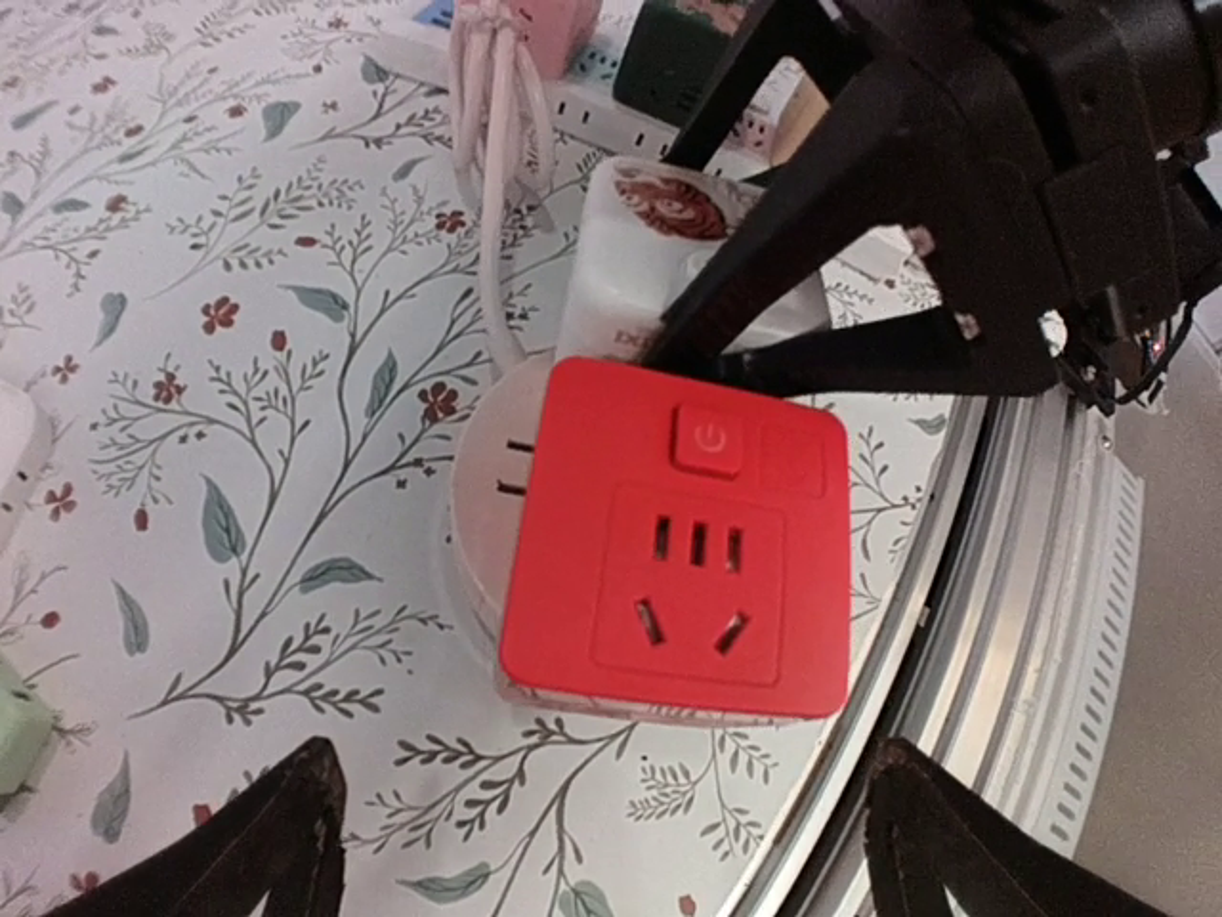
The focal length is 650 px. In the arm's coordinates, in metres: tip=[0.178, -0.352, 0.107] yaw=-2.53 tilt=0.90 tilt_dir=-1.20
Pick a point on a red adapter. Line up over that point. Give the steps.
Red adapter: at (680, 564)
Going straight down, the gripper lands at: (507, 757)
Gap right in the picture ~ 0.010 m
Gap up in the picture ~ 0.036 m
Picture right, in the arm's axes = (cos(yaw), sin(yaw)) = (cos(-2.53), sin(-2.53)) = (-0.819, -0.574)
Picture up, in the arm's axes = (-sin(yaw), cos(yaw)) = (0.574, -0.819)
Move = gap right * picture right + gap up * picture up = 0.010 * (-0.819, -0.574) + 0.036 * (0.574, -0.819) = (0.012, -0.035) m
Target = tip + move = (0.178, -0.352) + (0.012, -0.035) = (0.190, -0.387) m
Distance to move = sqrt(0.012**2 + (-0.035)**2) = 0.037 m
Lined up to begin with (within 0.02 m)? 0.037 >= 0.02, so no
